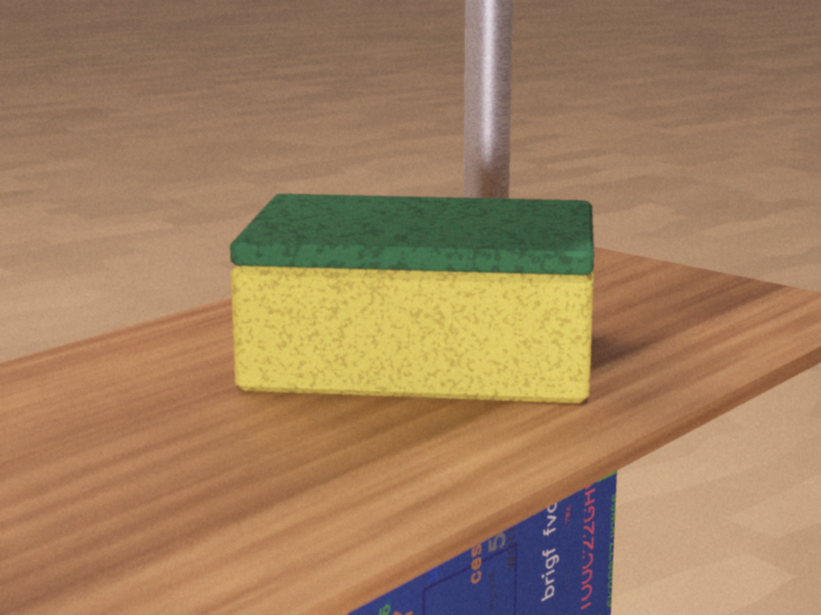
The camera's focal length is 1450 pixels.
depth reading for the sponge at (415, 297) - 35.5cm
point (135, 168)–the sponge at (415, 297) distance - 156.7cm
distance point (364, 186) to point (167, 189) - 23.7cm
closest to lens, point (531, 398) or point (167, 189) - point (531, 398)
